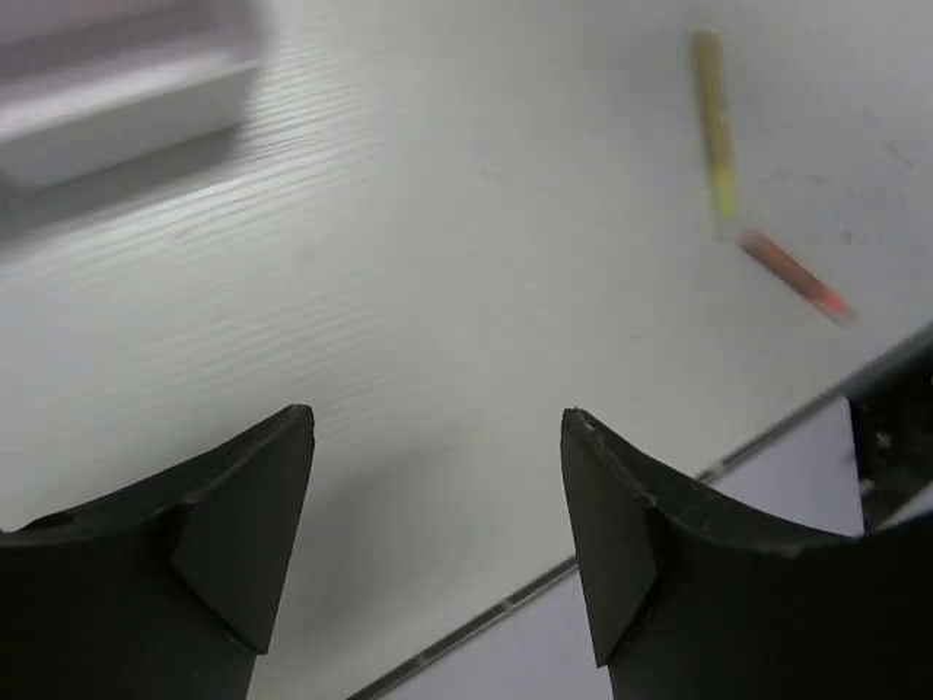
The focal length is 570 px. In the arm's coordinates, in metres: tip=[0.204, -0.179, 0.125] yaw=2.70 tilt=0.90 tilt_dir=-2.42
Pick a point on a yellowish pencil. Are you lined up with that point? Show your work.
Yellowish pencil: at (712, 124)
Where the gripper would land if it went straight down: (329, 374)
Offset right in the picture: about 0.219 m
Offset up in the picture: about 0.134 m
Picture right, in the arm's axes = (cos(yaw), sin(yaw)) = (cos(2.70), sin(2.70)) = (-0.904, 0.427)
Picture up, in the arm's axes = (-sin(yaw), cos(yaw)) = (-0.427, -0.904)
Move = offset right * picture right + offset up * picture up = 0.219 * (-0.904, 0.427) + 0.134 * (-0.427, -0.904) = (-0.255, -0.028) m
Target = tip + move = (0.204, -0.179) + (-0.255, -0.028) = (-0.051, -0.207) m
Length of the move = sqrt((-0.255)^2 + (-0.028)^2) = 0.257 m
Lined up (within 0.02 m)? 0.257 >= 0.02, so no
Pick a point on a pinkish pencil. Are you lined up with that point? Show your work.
Pinkish pencil: at (795, 274)
Where the gripper would land if it went straight down: (329, 374)
Offset right in the picture: about 0.298 m
Offset up in the picture: about 0.050 m
Picture right, in the arm's axes = (cos(yaw), sin(yaw)) = (cos(2.70), sin(2.70)) = (-0.904, 0.427)
Picture up, in the arm's axes = (-sin(yaw), cos(yaw)) = (-0.427, -0.904)
Move = offset right * picture right + offset up * picture up = 0.298 * (-0.904, 0.427) + 0.050 * (-0.427, -0.904) = (-0.291, 0.082) m
Target = tip + move = (0.204, -0.179) + (-0.291, 0.082) = (-0.087, -0.097) m
Length of the move = sqrt((-0.291)^2 + 0.082^2) = 0.302 m
Lined up (within 0.02 m)? 0.302 >= 0.02, so no
